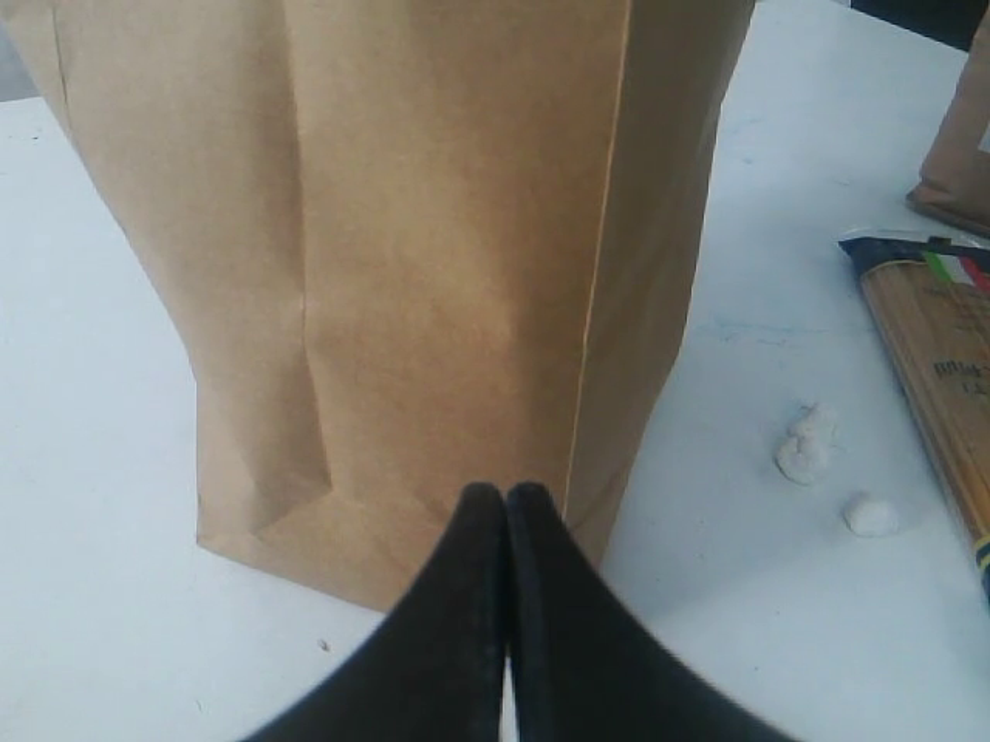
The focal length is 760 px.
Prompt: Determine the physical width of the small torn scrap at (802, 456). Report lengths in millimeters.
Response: I'd estimate 21 mm.

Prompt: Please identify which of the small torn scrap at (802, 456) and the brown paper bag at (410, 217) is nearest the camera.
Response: Looks like the brown paper bag.

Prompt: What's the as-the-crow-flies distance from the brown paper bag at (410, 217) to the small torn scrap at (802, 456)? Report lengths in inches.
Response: Roughly 9.5 in.

